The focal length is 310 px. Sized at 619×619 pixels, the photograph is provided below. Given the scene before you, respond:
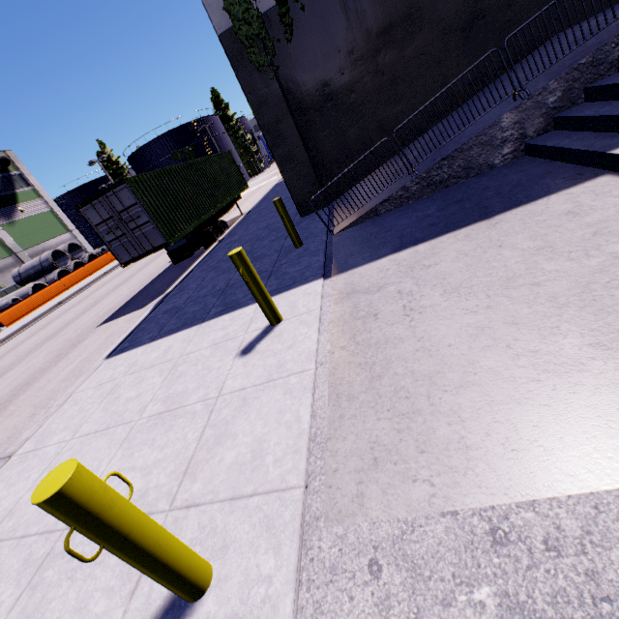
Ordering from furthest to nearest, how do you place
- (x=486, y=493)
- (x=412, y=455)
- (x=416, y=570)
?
(x=412, y=455) → (x=486, y=493) → (x=416, y=570)

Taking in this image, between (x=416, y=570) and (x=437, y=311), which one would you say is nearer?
(x=416, y=570)

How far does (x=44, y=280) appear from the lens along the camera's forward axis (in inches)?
1175

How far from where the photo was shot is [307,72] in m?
8.39

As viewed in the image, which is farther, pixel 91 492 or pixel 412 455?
pixel 412 455

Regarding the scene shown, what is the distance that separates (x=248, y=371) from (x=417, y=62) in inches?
360

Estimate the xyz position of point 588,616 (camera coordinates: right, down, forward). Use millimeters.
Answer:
(1146, 1262, 1271)

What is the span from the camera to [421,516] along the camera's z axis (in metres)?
1.80

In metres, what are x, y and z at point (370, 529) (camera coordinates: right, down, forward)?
(0.37, 1.32, 1.86)

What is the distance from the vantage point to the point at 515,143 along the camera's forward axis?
5910mm

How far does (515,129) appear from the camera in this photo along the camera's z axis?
579 cm

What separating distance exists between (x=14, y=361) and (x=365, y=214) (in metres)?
14.7

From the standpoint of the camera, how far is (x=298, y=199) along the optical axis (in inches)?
380

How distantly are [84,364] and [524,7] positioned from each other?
1394cm

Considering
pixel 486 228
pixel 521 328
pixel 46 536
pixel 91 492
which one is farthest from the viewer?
pixel 486 228

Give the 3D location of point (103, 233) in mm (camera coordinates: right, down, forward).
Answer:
(-7180, -2652, 10812)

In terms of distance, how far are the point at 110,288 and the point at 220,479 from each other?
61.6 ft

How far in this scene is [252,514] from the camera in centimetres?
222

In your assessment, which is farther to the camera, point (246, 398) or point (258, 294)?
point (258, 294)

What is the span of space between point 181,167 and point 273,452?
45.5ft

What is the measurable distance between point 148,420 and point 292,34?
375 inches

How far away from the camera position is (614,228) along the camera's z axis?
10.3 feet

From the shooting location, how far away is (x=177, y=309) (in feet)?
24.4
